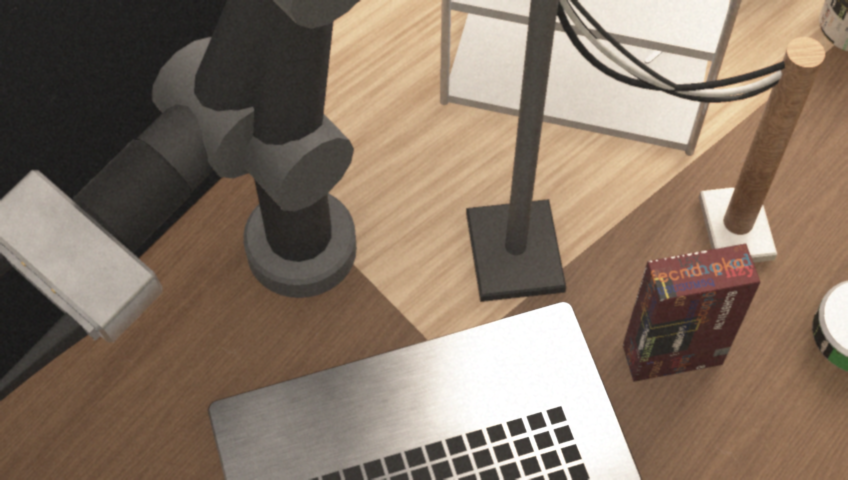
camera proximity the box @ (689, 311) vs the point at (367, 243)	the box @ (689, 311)
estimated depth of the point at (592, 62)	42.3 inches
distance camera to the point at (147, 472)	48.6 inches
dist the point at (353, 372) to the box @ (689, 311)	12.3 inches
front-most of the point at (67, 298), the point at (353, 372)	the point at (67, 298)
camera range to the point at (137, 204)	43.5 inches
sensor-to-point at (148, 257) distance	52.8 inches
